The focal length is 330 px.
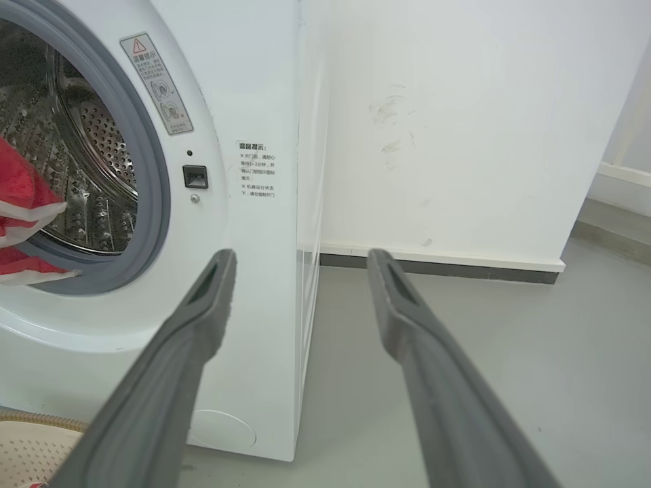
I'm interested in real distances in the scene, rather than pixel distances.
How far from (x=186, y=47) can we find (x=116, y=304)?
0.323 meters

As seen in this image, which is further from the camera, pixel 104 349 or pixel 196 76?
pixel 104 349

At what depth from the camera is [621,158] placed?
1.278 metres

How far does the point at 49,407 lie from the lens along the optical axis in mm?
514

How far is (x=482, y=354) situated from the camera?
0.766 meters

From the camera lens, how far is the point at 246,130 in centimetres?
26.3

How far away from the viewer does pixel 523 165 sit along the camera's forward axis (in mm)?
844

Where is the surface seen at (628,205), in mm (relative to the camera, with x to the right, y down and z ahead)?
(1159, -147, 1341)

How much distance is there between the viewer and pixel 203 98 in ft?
0.833

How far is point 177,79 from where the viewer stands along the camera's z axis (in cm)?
26.4

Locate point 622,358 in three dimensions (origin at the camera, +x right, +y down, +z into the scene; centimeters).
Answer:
(65.6, 25.4, 77.4)

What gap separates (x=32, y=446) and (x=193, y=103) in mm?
536

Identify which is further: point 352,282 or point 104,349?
point 352,282

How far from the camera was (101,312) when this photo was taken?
1.351ft

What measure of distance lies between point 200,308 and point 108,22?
0.288 m

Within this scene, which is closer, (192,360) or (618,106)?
(192,360)

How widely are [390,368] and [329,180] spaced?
1.576 feet
